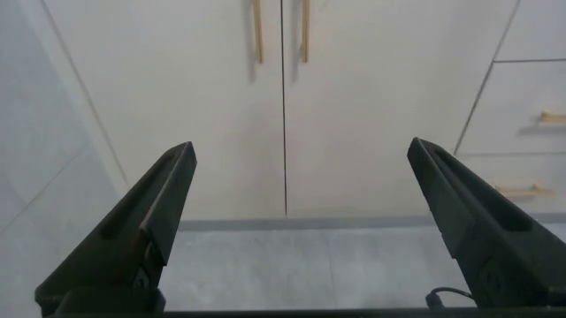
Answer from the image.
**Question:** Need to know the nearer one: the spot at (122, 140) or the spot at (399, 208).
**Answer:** spot at (122, 140)

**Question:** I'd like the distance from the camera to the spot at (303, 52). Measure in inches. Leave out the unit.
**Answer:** 19.0

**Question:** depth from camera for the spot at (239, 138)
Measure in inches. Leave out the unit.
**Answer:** 23.1

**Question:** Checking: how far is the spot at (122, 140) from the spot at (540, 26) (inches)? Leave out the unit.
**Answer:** 30.5

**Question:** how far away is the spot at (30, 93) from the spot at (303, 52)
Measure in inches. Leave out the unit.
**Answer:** 17.9

